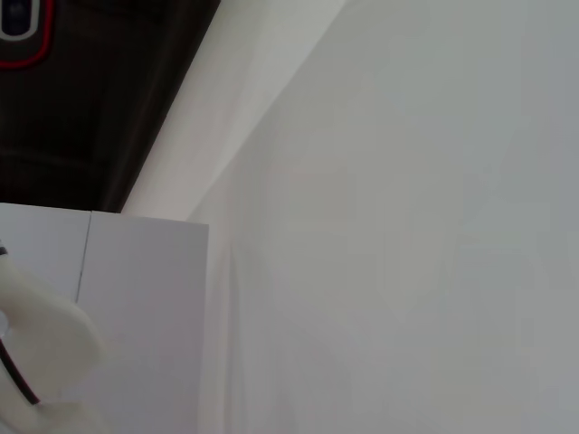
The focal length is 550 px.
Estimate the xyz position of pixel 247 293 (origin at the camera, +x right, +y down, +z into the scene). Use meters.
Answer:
(-0.137, 0.214, 1.555)

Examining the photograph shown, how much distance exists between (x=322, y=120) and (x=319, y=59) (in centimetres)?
18.0

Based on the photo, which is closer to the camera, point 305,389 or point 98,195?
point 305,389

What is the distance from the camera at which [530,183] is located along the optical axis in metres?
0.707

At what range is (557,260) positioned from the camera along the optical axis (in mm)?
656

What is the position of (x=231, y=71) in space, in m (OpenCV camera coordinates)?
(-0.245, -0.556, 2.082)

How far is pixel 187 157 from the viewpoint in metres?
2.540

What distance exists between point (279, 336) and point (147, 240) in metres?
0.648

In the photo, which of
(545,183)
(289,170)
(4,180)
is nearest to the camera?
(545,183)

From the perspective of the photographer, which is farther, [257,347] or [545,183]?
[257,347]

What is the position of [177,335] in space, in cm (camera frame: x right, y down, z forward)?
(-35.7, 35.6, 166.3)

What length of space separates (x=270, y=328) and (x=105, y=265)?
0.617m

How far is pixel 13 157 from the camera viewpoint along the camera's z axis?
4.267m

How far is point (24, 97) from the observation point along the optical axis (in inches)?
141.16

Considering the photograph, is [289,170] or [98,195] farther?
[98,195]

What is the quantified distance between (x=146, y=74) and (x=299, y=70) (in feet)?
6.582

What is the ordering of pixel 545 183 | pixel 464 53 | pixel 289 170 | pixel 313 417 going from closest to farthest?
1. pixel 545 183
2. pixel 464 53
3. pixel 313 417
4. pixel 289 170

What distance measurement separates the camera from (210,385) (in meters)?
1.717

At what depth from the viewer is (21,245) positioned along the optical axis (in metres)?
1.639

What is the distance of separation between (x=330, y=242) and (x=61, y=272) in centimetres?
91.5

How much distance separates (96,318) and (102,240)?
0.248 meters

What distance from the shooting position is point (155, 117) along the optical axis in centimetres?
329.0

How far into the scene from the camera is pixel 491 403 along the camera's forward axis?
712 mm
